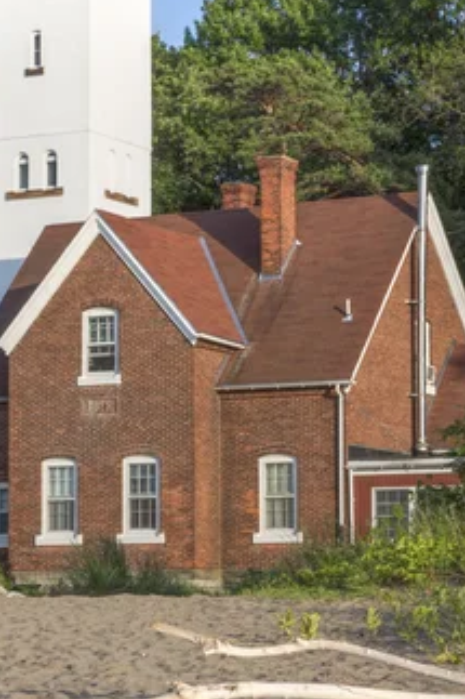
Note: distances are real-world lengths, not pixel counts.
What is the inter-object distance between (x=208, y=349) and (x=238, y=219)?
537cm

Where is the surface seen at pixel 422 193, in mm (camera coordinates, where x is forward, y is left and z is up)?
(37522, -3896, 3186)

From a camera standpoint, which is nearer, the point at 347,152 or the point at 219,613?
the point at 219,613

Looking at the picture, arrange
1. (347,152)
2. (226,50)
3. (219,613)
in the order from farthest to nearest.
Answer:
(226,50), (347,152), (219,613)

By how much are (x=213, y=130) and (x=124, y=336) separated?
18853 millimetres

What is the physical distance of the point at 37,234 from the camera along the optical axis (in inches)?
1805

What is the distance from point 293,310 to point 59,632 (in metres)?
21.2

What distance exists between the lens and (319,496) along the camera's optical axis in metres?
34.3

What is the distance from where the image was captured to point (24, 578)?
35546 millimetres

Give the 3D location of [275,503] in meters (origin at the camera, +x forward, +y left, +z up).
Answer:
(35.08, -0.82, -2.91)

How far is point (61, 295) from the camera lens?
35.9 m

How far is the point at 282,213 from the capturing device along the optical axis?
38148 millimetres

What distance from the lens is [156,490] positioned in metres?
34.9

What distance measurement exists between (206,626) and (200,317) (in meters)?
19.9

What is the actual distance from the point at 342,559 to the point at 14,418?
46.9ft

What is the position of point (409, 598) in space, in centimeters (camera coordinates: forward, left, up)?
(1579, -151, -212)

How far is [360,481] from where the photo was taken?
34.2 metres

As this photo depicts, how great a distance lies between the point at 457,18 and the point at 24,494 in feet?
81.5

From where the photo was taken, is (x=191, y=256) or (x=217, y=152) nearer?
(x=191, y=256)

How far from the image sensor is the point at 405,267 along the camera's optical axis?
124 feet

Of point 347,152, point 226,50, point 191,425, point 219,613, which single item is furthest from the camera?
point 226,50

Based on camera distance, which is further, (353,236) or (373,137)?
(373,137)

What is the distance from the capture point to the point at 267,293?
3769 cm
